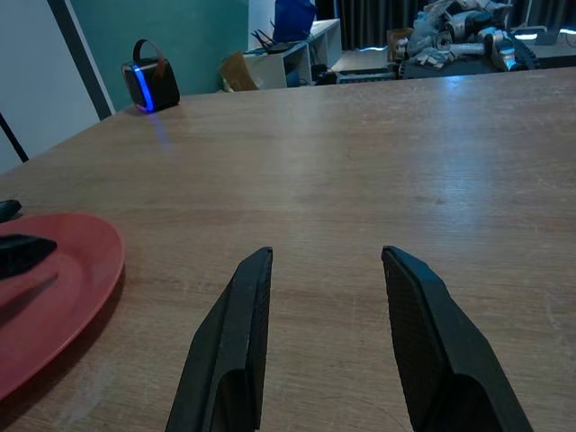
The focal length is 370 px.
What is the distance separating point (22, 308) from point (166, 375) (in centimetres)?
13.1

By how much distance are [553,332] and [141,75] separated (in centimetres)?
64.3

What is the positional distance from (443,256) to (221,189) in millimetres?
214

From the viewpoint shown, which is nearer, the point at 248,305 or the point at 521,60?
the point at 248,305

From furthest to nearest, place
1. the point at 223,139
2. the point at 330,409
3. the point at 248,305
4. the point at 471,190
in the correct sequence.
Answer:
the point at 223,139 > the point at 471,190 > the point at 330,409 > the point at 248,305

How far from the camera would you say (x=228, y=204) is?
0.330 meters

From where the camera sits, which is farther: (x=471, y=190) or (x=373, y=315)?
(x=471, y=190)

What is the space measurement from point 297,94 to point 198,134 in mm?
189

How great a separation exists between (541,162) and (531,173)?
24 mm

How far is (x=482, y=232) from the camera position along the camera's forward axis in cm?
24.6

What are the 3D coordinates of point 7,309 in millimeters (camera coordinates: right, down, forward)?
(-192, 64, 246)

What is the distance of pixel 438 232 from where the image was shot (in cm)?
25.2

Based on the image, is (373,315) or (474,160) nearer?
(373,315)

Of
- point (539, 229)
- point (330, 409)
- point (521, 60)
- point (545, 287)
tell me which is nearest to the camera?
point (330, 409)

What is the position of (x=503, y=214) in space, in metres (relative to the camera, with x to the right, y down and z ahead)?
(0.154, -0.001, 0.258)

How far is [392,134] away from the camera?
40.6 centimetres

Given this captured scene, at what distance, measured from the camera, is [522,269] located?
0.698 ft

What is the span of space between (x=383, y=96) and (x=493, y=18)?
165.1 centimetres

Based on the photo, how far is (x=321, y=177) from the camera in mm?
346

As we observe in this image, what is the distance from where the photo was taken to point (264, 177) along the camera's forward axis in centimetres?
36.4

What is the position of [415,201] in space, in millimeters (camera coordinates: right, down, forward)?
(101, -11, 289)

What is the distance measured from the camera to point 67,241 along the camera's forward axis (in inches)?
11.57

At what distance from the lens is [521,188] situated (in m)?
0.282
